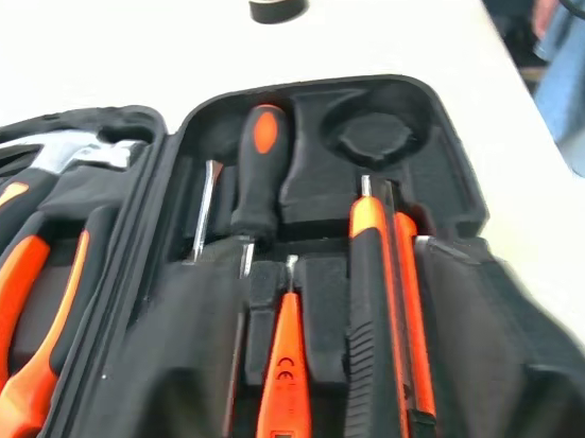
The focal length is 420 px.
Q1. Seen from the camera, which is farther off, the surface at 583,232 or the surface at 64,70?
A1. the surface at 64,70

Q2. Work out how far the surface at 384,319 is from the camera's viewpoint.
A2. approximately 5.2 in

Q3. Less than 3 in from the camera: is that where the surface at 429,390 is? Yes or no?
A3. no

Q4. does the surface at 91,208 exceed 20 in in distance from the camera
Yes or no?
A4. no

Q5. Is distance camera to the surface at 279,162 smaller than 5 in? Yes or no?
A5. no

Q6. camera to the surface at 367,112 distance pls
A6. approximately 9.0 in

